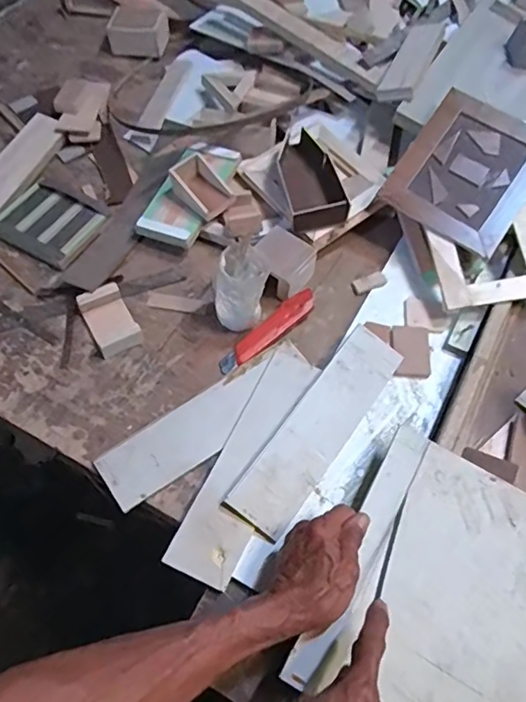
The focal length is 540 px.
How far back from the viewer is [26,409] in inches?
23.45

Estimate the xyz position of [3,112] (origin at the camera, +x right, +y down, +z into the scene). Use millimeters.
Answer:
(-404, -371, 852)

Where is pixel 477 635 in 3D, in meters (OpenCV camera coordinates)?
(0.188, 0.249, 0.464)

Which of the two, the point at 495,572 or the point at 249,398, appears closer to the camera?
the point at 495,572

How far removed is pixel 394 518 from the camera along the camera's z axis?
0.50 meters

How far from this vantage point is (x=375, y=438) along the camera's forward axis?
23.33 inches

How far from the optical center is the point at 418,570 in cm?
48.3

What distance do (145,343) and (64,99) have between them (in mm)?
423

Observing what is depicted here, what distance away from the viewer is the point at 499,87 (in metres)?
0.79

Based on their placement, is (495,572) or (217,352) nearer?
(495,572)

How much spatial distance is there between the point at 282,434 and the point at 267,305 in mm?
178

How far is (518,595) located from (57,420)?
0.49m

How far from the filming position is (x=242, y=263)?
0.64 metres

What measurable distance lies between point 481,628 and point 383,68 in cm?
74.5

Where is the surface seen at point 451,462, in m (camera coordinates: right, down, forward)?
(0.190, 0.112, 0.538)

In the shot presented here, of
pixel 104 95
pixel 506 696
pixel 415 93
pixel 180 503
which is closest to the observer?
pixel 506 696

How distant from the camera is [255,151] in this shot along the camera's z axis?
0.78m

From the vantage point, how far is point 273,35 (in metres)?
0.85

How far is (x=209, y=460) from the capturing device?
1.872 ft

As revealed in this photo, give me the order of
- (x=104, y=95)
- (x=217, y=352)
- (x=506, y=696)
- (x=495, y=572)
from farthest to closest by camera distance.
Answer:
1. (x=104, y=95)
2. (x=217, y=352)
3. (x=495, y=572)
4. (x=506, y=696)

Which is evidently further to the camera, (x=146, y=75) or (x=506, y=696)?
(x=146, y=75)

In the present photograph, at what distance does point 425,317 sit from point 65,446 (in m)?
0.45

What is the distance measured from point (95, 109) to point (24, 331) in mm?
384
